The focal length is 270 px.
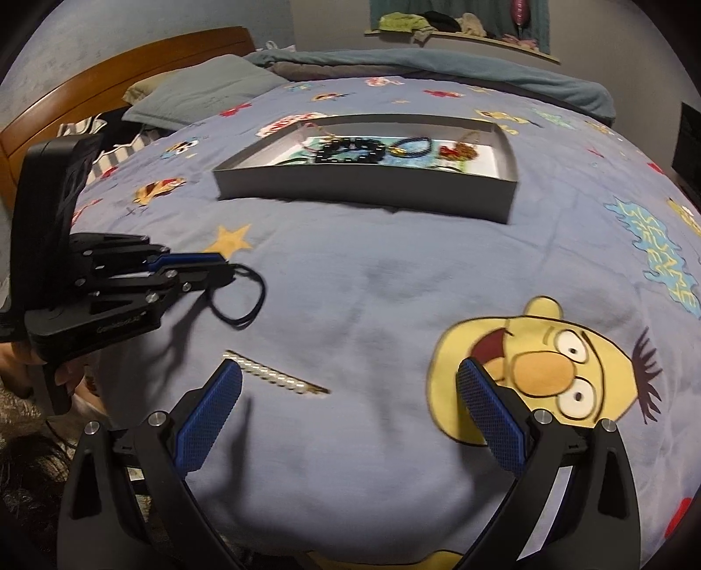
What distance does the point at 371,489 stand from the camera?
0.093 m

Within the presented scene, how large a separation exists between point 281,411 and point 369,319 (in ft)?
0.216

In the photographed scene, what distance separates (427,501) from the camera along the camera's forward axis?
3.31 inches

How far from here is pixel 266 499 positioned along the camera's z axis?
3.63 inches

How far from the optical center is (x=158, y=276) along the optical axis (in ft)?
0.437

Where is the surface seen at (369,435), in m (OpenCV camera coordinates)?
(0.010, 0.067, 0.109)

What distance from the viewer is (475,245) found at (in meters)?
0.154

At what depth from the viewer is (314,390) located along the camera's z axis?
128 mm

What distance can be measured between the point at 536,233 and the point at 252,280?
20.5 centimetres

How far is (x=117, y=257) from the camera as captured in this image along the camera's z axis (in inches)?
5.45

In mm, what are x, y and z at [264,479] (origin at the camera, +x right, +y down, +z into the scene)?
(-39, 90, 99)

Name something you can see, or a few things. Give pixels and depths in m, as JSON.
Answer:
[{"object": "pearl clip", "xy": [275, 375], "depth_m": 0.136}]

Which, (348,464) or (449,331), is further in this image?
(449,331)

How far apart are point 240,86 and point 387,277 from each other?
116.2cm

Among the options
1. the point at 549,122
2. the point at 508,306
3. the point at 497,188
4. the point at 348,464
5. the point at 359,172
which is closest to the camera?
the point at 348,464

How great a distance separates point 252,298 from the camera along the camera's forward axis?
16.8cm

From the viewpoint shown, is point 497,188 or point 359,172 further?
point 359,172

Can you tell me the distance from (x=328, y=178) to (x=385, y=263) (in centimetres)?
9.5
